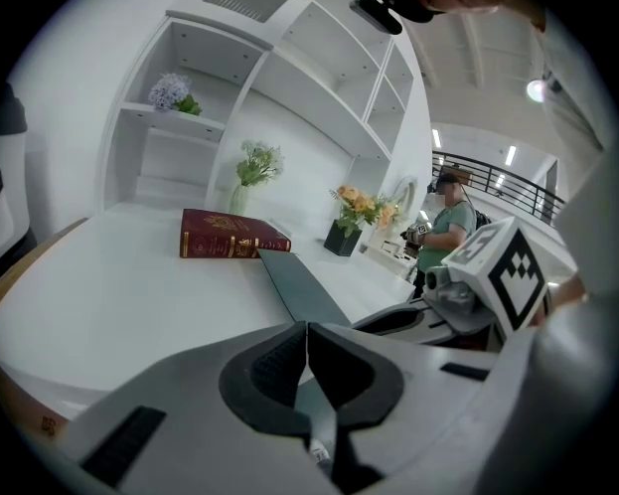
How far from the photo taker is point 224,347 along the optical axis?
0.193 ft

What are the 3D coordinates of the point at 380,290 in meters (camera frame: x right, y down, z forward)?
(0.193, 0.118, 0.383)

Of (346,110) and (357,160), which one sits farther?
(357,160)

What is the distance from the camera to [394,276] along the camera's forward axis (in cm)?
59.4

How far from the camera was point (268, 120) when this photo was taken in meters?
0.49

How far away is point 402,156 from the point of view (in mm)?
1144

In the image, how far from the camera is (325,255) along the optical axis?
49.8cm

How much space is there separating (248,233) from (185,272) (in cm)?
14.4

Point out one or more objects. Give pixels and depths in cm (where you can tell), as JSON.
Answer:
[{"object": "cover", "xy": [301, 287], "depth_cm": 22.8}, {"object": "person", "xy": [447, 228]}]

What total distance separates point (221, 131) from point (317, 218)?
670 mm

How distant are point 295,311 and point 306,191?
0.69 metres

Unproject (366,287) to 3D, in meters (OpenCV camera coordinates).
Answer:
(0.147, 0.104, 0.369)

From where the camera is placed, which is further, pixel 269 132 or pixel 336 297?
pixel 269 132

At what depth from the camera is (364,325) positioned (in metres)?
0.14

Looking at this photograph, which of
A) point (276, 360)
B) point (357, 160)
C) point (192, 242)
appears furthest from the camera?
point (357, 160)

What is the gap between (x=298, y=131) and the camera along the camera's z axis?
1.911 ft

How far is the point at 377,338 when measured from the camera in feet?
0.23

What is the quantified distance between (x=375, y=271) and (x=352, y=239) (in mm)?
153
